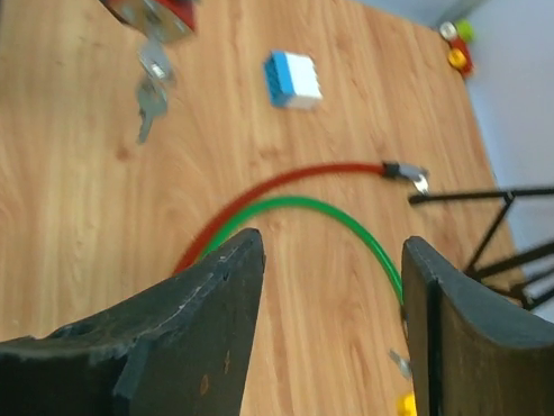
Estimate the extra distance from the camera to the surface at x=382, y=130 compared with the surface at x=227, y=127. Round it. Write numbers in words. Twelve centimetres
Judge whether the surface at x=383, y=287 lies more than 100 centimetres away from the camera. No
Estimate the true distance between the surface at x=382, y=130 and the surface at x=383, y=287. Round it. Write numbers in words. Twenty-four centimetres
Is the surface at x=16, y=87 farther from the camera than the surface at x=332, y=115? No
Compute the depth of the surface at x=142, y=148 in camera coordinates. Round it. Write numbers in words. Fifty-two centimetres
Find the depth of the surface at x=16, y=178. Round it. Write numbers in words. Forty-six centimetres
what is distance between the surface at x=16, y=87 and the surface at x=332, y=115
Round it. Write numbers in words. Thirty-seven centimetres
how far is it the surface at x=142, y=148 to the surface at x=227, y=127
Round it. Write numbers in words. Ten centimetres
